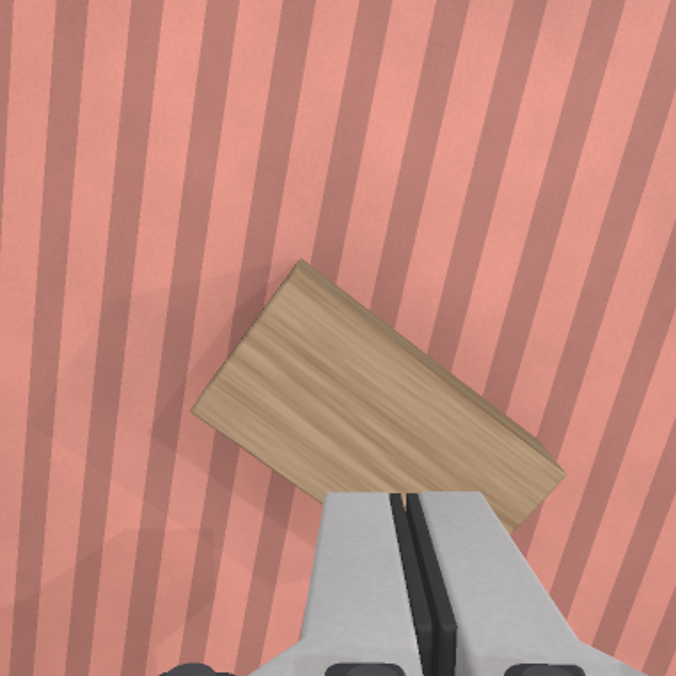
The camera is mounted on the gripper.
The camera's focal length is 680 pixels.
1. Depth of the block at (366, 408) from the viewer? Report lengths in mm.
154 millimeters
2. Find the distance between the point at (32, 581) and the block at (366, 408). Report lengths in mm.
117 millimeters
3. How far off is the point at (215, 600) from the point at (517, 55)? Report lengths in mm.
163 millimeters
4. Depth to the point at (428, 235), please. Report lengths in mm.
171 millimeters
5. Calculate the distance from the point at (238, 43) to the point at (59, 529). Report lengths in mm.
137 millimeters
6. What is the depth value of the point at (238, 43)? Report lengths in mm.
163 millimeters
